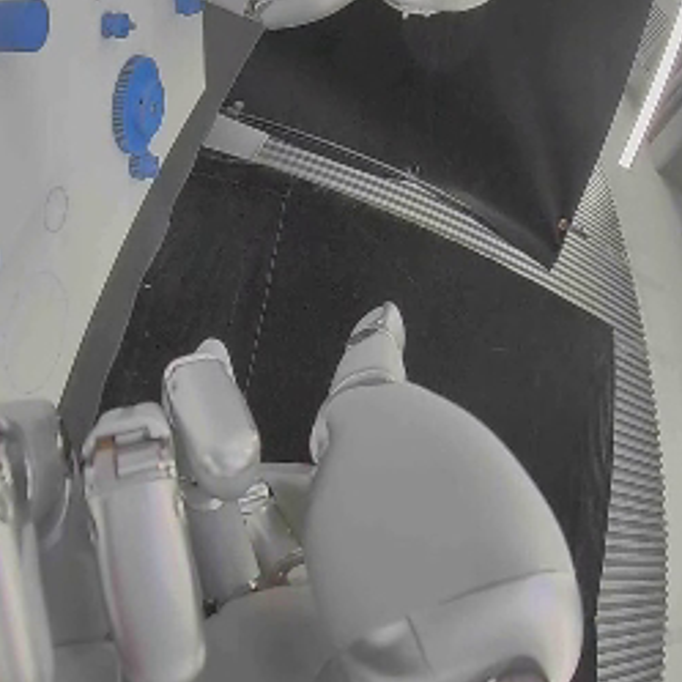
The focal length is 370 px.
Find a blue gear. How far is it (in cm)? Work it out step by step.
Position in the image: (138, 91)
Opposite edges: (138, 56), (138, 176)
Size in the image = 176 − 56 = 120 px
Physical size ≈ 7.8 cm
Depth = focal length × physical size ÷ size in the image = 370 × 7.8 ÷ 120 = 24.1 cm
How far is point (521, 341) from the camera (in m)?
0.992
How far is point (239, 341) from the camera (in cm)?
84.0
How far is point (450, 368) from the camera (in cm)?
92.5
